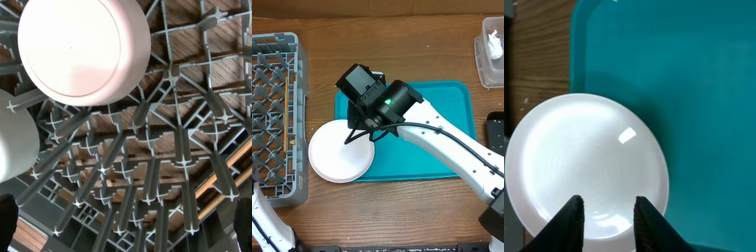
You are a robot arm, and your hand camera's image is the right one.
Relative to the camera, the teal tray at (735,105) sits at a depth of 24.2 centimetres.
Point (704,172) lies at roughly 25.4 centimetres from the camera.
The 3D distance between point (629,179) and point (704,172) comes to 8.2 centimetres.
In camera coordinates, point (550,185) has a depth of 26.5 centimetres.
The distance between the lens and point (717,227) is 25.8 centimetres.
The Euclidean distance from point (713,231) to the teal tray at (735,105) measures 13.9 centimetres.
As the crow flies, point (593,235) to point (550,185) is 8.0 centimetres.
